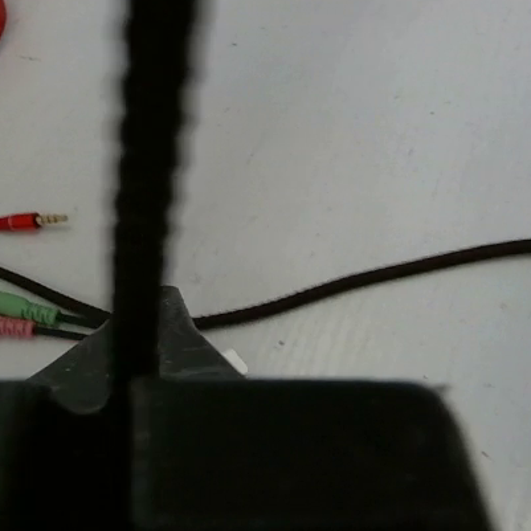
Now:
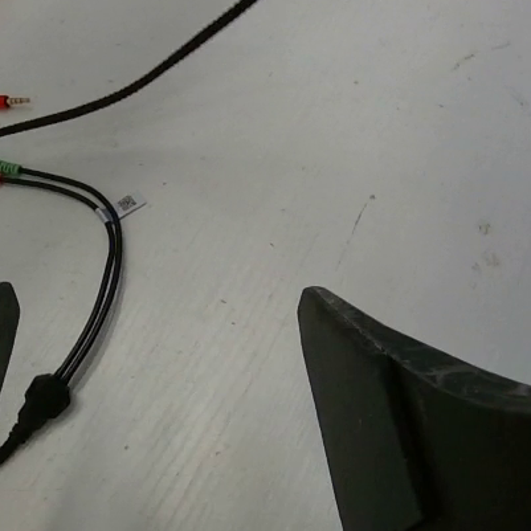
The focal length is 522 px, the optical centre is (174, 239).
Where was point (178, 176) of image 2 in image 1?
[298, 329]
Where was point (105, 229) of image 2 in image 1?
hidden
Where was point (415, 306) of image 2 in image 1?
out of view
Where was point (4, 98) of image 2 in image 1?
[33, 217]
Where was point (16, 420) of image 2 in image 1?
out of view
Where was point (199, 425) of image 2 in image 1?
out of view
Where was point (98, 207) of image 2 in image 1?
hidden
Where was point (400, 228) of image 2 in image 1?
out of view
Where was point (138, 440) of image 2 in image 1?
out of view
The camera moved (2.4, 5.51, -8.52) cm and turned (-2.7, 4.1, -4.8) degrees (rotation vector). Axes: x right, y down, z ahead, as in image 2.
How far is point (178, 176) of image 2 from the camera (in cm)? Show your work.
Same point in image 1: (298, 329)
Lens distortion: small
Corrected for the turn = (298, 329) rotated by (2.7, -4.1, 4.8) degrees = (252, 311)
Parallax in y = 311 - 176 = 135 px
Pixels from centre = 311 - 239 = 72 px
Depth = (focal length * move down - pixels from centre * move ahead) / parallax = (522 * 5.51 - 72 * (-8.52)) / 135 = (2876.22 - (-613.44)) / 135 = 3489.66 / 135 = 25.8 cm
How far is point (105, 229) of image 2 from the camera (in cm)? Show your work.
Same point in image 1: hidden, so can't triangulate
Depth by eye ~ 24.9 cm
